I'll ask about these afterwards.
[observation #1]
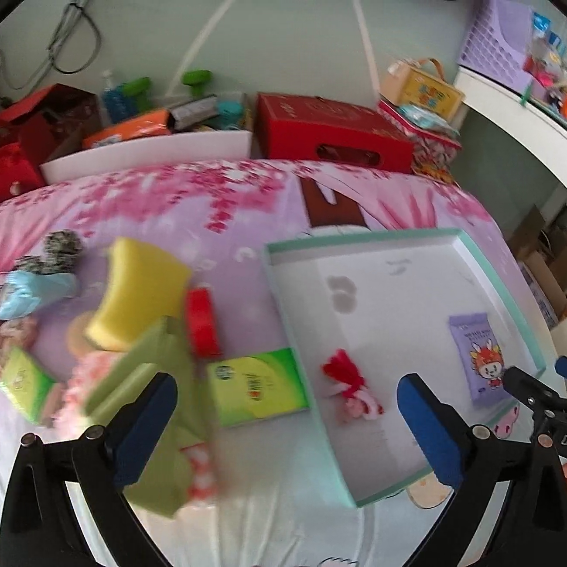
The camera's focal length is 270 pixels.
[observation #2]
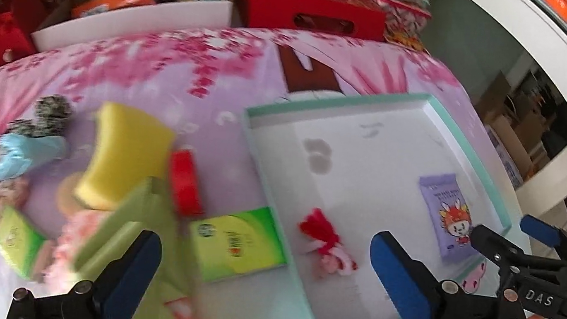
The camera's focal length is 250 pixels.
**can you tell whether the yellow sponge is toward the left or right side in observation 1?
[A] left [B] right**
[A]

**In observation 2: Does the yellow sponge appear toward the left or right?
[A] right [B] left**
[B]

